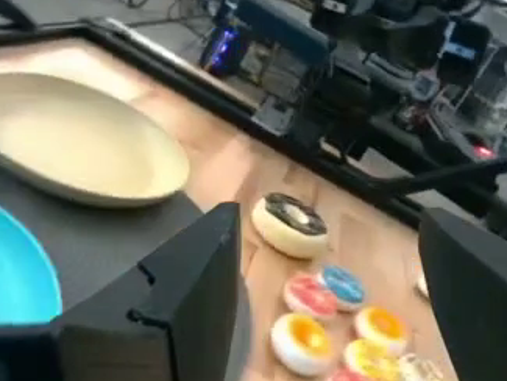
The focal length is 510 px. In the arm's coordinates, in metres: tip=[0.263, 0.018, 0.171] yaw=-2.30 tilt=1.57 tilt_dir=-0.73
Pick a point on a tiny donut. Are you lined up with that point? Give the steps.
Tiny donut: at (289, 222)
Going straight down, the gripper lands: below the image
Error right in the image ≈ 0.079 m
Error up in the image ≈ 0.332 m
Image right, in the arm's axes = (cos(yaw), sin(yaw)) = (cos(-2.30), sin(-2.30)) = (-0.666, -0.746)
Image up, in the arm's axes = (-sin(yaw), cos(yaw)) = (0.746, -0.666)
Move = error right · image right + error up · image up = 0.079 · (-0.666, -0.746) + 0.332 · (0.746, -0.666) = (0.195, -0.280) m
New position = tip + move = (0.263, 0.018) + (0.195, -0.280) = (0.458, -0.262) m
Length of the move = √(0.195² + (-0.280)²) = 0.341 m
Lined up (within 0.02 m)? 0.341 ≥ 0.02, so no
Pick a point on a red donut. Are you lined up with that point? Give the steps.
Red donut: at (309, 299)
Going straight down, the gripper lands: below the image
Error right in the image ≈ 0.105 m
Error up in the image ≈ 0.246 m
Image right, in the arm's axes = (cos(yaw), sin(yaw)) = (cos(-2.30), sin(-2.30)) = (-0.666, -0.746)
Image up, in the arm's axes = (-sin(yaw), cos(yaw)) = (0.746, -0.666)
Move = error right · image right + error up · image up = 0.105 · (-0.666, -0.746) + 0.246 · (0.746, -0.666) = (0.114, -0.242) m
New position = tip + move = (0.263, 0.018) + (0.114, -0.242) = (0.377, -0.224) m
Length of the move = √(0.114² + (-0.242)²) = 0.268 m
Lined up (within 0.02 m)? 0.268 ≥ 0.02, so no
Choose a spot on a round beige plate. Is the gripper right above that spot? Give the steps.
Round beige plate: at (63, 133)
Going straight down, the gripper lands: below the image
Error right in the image ≈ -0.143 m
Error up in the image ≈ 0.333 m
Image right, in the arm's axes = (cos(yaw), sin(yaw)) = (cos(-2.30), sin(-2.30)) = (-0.666, -0.746)
Image up, in the arm's axes = (-sin(yaw), cos(yaw)) = (0.746, -0.666)
Move = error right · image right + error up · image up = -0.143 · (-0.666, -0.746) + 0.333 · (0.746, -0.666) = (0.344, -0.115) m
New position = tip + move = (0.263, 0.018) + (0.344, -0.115) = (0.607, -0.097) m
Length of the move = √(0.344² + (-0.115)²) = 0.363 m
Lined up (within 0.02 m)? 0.363 ≥ 0.02, so no
